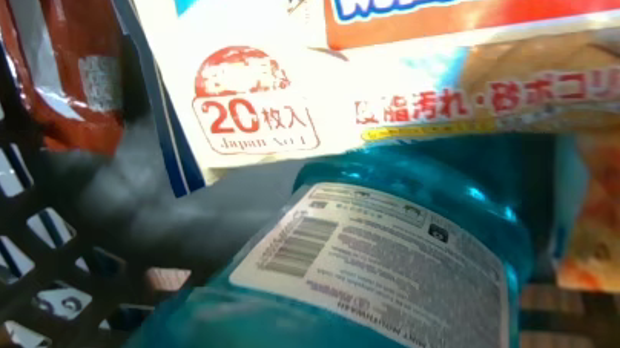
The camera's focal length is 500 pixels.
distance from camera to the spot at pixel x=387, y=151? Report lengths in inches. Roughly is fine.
~6 inches
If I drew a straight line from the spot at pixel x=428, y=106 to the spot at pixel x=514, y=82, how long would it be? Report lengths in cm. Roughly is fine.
~2 centimetres
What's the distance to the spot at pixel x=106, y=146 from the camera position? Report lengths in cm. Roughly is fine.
~19 centimetres
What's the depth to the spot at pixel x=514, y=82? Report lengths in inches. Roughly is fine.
~5 inches
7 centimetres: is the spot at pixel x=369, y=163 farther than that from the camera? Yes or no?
Yes
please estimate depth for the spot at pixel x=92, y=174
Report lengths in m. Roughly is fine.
~0.22 metres
